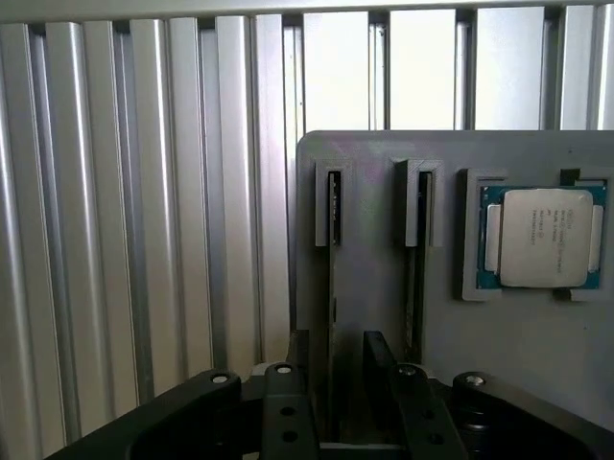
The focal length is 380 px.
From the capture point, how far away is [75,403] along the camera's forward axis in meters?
0.20

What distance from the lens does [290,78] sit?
17.8cm

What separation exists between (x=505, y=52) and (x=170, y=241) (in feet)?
0.60

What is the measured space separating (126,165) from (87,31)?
0.07 metres

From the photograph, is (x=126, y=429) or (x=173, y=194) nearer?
(x=126, y=429)

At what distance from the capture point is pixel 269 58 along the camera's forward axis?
17.6 cm

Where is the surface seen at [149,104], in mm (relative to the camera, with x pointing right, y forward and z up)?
(-75, 180, 62)

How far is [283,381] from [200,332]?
10.0cm

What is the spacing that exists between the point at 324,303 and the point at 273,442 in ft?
0.35

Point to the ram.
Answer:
[333,287]

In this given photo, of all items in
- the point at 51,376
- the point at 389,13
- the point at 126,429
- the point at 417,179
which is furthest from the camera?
the point at 51,376

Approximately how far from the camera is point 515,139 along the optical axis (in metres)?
0.17

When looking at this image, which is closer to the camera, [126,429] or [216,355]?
[126,429]

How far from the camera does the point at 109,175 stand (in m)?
0.18

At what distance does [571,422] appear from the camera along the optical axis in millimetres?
80

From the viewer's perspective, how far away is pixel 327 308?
174mm

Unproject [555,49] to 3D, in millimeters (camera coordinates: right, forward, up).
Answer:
(117, 174, 87)

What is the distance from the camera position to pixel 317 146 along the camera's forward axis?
0.562 feet
